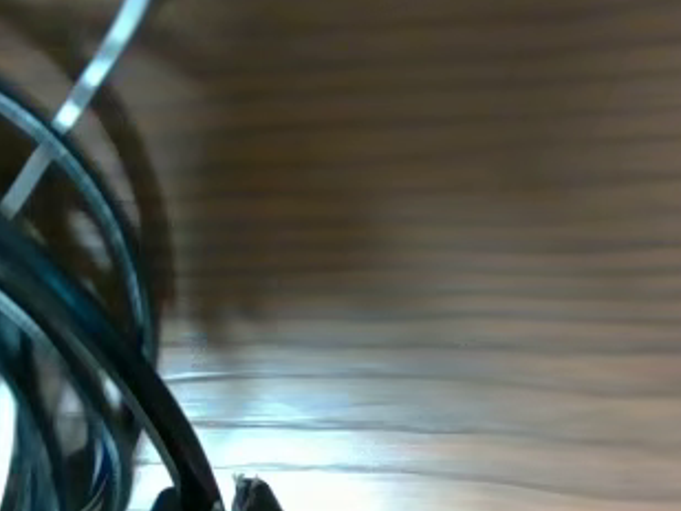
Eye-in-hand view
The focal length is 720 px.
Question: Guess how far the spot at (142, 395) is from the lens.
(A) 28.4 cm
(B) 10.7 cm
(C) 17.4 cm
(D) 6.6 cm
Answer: (B)

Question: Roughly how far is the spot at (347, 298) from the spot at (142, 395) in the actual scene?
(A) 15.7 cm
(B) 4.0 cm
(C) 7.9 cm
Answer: (B)

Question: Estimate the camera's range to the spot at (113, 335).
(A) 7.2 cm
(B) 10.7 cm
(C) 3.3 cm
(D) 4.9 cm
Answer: (B)

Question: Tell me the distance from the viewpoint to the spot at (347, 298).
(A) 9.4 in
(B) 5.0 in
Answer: (B)

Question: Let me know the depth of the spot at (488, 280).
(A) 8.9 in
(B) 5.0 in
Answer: (B)

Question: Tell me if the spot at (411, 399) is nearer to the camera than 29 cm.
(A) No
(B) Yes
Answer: (B)

